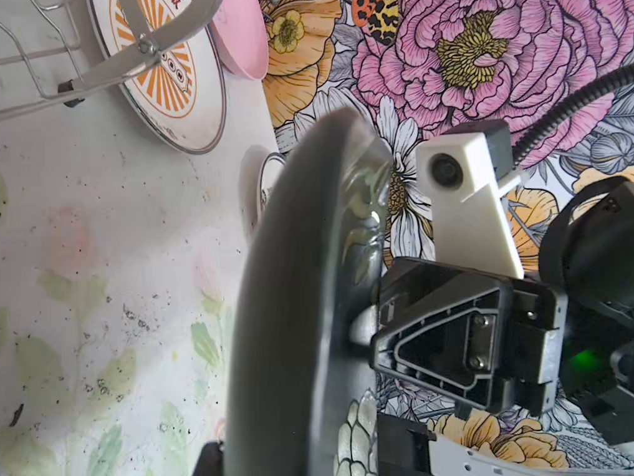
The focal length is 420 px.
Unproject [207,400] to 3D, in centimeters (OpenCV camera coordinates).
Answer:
(-10.1, 13.6, 36.7)

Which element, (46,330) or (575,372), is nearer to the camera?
(46,330)

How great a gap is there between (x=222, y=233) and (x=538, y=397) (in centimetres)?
30.8

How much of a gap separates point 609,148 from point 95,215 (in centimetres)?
67.5

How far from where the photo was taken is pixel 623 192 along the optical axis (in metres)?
0.282

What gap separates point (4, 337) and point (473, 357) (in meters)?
0.248

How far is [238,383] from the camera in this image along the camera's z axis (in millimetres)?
69

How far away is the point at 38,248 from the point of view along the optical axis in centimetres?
22.9

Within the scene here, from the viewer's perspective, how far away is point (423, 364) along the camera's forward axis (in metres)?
0.229

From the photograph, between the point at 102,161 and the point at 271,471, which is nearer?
the point at 271,471

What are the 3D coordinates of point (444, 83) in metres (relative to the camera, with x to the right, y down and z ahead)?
(0.186, -0.221, 0.679)

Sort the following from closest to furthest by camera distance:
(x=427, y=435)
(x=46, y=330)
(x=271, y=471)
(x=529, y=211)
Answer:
(x=271, y=471)
(x=46, y=330)
(x=427, y=435)
(x=529, y=211)

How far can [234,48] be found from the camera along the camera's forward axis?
1.790 feet

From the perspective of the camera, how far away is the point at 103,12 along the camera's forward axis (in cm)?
31.0

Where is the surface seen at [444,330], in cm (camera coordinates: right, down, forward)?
(6.3, 4.5, 23.6)

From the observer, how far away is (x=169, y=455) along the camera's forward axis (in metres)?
0.308

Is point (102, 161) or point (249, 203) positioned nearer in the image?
point (102, 161)

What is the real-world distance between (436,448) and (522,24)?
54.1cm

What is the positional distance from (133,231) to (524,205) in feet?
1.935

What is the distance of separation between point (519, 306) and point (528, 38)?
0.530m

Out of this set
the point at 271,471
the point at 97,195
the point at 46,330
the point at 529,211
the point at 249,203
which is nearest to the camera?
the point at 271,471

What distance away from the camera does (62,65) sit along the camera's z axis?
268 millimetres

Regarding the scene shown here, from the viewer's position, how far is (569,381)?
1.055ft
